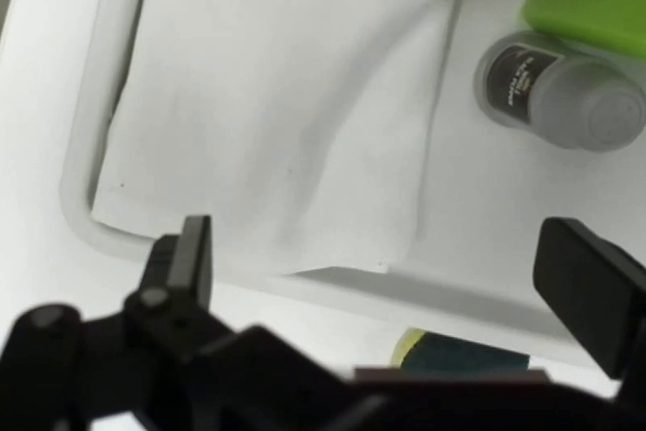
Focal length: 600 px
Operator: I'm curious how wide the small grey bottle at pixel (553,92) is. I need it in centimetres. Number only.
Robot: 3.5
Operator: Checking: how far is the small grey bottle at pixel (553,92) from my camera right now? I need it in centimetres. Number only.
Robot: 22.7
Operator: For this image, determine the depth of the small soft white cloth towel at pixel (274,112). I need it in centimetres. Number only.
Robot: 25.8
